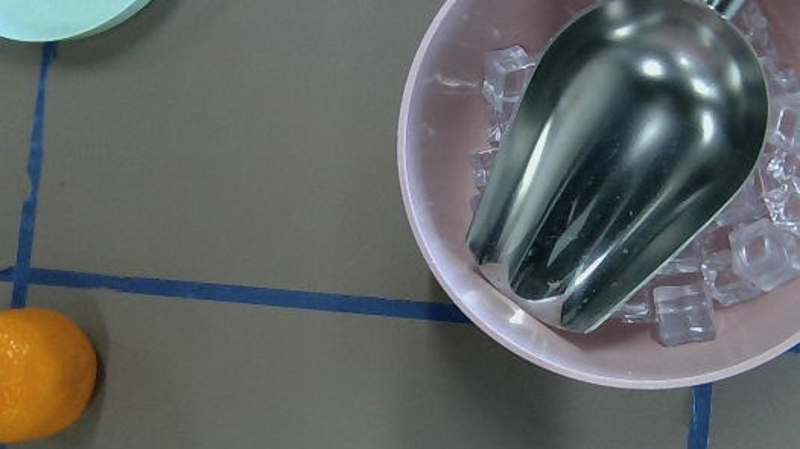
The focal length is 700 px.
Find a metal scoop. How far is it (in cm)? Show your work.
Position in the image: (634, 134)
Edges: (554, 41), (763, 145)
Apparent size = sqrt((763 - 554)^2 + (145 - 41)^2) = 233 px
True size ≈ 9.5 cm
Distance = focal length * true size / apparent size = 700 * 9.5 / 233 = 28.5 cm
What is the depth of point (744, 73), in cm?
27.9
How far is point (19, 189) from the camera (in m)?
0.436
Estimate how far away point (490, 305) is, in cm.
30.9
